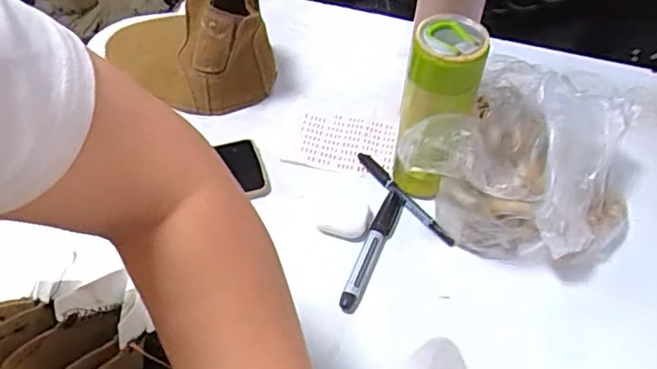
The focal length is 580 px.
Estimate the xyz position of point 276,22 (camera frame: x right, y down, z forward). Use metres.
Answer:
(-0.079, -0.244, 0.862)

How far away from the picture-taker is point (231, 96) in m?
0.681

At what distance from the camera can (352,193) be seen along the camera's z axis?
2.004 feet

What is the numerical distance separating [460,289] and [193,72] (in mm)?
378

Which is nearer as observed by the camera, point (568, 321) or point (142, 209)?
point (142, 209)

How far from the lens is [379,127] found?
2.208ft

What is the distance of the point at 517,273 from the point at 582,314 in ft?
0.217

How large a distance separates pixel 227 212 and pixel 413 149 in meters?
0.227

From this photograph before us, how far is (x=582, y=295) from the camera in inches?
21.38

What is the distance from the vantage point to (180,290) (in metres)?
0.297

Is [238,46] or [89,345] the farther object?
[238,46]

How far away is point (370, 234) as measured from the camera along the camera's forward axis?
1.875 feet

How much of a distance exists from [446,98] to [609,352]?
263 mm

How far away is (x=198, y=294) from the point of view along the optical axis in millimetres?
299

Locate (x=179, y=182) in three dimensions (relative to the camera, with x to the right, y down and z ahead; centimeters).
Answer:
(-7.5, -0.1, 29.0)

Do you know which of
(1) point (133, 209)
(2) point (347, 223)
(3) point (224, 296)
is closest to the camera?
(1) point (133, 209)

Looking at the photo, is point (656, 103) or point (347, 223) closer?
point (347, 223)

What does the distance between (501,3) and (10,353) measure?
1400mm

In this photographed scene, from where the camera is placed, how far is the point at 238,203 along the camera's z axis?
31.8 centimetres

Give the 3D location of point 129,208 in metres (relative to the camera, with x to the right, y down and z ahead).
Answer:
(-0.096, 0.011, 0.277)

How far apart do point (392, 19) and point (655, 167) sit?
0.376 meters

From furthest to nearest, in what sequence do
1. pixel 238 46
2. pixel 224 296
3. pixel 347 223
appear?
1. pixel 238 46
2. pixel 347 223
3. pixel 224 296

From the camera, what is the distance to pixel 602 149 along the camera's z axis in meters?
0.562
